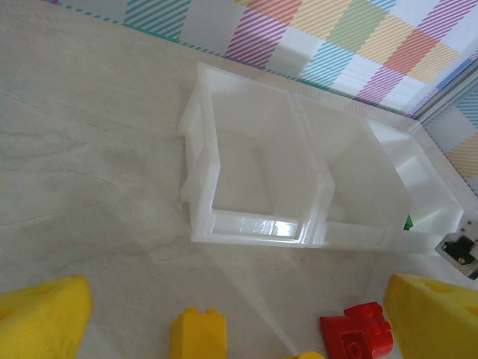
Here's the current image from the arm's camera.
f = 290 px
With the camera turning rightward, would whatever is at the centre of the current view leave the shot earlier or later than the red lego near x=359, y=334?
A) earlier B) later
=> A
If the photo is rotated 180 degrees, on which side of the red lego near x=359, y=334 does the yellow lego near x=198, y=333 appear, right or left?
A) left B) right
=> B
